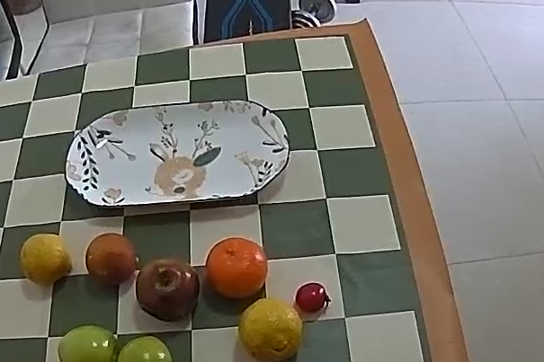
To get the dark red apple out of the picture by the longest sideways route, do I slide it left or right? Right
For a person standing where the camera is and facing the same way, which hand, left or right, is farther from the dark red apple? Right
If the centre marker had to be moved to sit on the empty oval patterned plate seen at [181, 165], should the marker go left or right? Left
If the empty oval patterned plate seen at [181, 165] were shoved to the left across the picture, would it head toward the middle or the edge? The edge
